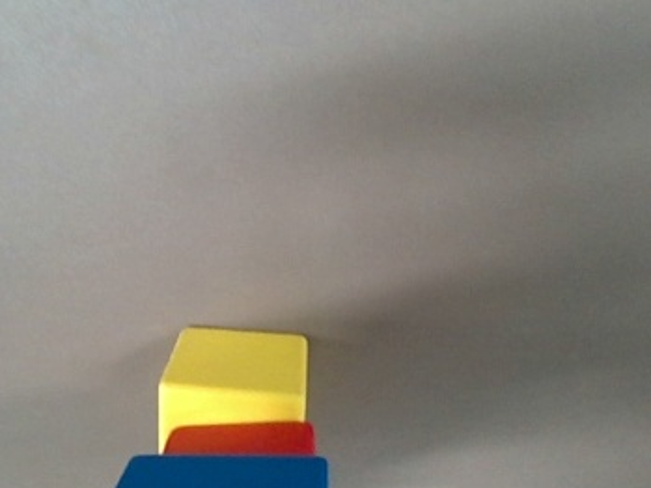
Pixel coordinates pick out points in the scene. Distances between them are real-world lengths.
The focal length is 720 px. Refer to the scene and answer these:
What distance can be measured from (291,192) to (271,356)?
0.06m

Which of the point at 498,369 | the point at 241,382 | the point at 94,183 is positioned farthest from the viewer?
the point at 498,369

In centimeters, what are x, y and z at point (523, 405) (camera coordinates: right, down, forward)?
(7.8, 6.5, 29.1)

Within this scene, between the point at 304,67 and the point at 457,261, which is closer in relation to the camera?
the point at 304,67

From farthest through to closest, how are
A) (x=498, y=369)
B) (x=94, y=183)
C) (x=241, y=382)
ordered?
(x=498, y=369)
(x=94, y=183)
(x=241, y=382)

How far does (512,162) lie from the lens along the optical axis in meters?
0.26

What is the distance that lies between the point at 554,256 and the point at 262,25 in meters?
0.13

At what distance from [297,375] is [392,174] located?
7.9 cm

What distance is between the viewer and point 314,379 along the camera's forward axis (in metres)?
0.29

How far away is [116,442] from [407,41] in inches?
7.69

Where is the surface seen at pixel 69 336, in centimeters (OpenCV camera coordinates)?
(-10.2, 3.7, 27.9)

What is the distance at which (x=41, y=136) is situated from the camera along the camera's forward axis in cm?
25.5

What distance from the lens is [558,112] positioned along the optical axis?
0.26m

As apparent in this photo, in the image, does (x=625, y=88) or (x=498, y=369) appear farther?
(x=498, y=369)

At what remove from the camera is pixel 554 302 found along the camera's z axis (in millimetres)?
278

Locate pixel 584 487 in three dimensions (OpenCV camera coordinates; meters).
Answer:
(0.108, 0.102, 0.304)

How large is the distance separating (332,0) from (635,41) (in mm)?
99

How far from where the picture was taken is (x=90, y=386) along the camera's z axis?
286 mm

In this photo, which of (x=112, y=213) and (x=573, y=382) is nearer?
(x=112, y=213)

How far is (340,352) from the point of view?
283 millimetres

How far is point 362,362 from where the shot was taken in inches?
11.20

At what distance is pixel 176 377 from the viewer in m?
0.24

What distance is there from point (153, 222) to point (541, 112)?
14.2 centimetres
